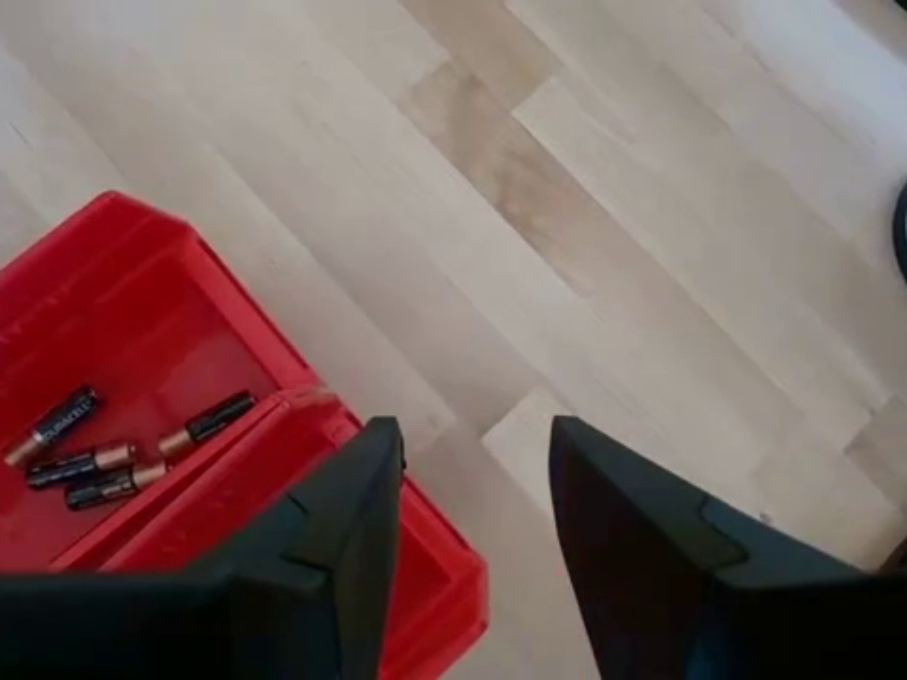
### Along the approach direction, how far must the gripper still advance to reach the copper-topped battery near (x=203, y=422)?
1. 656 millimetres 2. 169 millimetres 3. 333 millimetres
2.

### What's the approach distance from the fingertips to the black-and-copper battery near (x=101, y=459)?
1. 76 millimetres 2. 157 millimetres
2.

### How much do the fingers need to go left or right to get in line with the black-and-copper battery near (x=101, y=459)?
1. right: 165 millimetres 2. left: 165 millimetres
2.

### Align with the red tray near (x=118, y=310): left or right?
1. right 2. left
2.

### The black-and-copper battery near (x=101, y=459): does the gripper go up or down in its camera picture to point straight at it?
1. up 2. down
2.

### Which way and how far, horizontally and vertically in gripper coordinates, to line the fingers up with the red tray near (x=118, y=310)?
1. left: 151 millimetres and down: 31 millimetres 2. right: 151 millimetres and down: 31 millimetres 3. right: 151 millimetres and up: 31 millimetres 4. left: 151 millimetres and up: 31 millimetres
1.

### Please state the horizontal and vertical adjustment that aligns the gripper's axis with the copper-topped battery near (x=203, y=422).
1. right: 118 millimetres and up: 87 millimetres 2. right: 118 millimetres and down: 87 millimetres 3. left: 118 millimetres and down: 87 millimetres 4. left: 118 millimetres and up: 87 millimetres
3.

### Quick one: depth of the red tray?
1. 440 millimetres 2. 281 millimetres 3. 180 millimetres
2.

